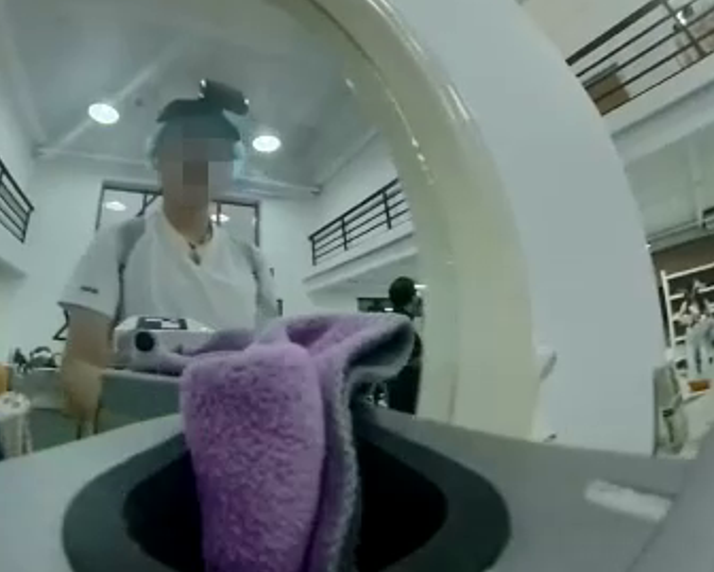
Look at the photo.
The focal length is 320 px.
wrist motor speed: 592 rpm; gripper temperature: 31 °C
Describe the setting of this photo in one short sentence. It is a large indoor space with white walls, ceiling lights and railed upper levels.
Of the spot at 47,241 and the purple cloth @ 264,488, which lies nearer to the camera? Reply in plain English. Looking at the spot at 47,241 and the purple cloth @ 264,488, the camera sits closer to the purple cloth @ 264,488.
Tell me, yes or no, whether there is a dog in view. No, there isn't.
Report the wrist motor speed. 592 rpm
Checking: how far is the purple cloth @ 264,488 from the spot at 387,113? I need it in cm. No need to be exact. Reply in plain English. The purple cloth @ 264,488 and the spot at 387,113 are 27 cm apart.
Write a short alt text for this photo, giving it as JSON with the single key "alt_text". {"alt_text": "A fuzzy purple cloth with a grey underside draped in front of the camera, with a person in a white top standing behind it in a bright indoor space"}
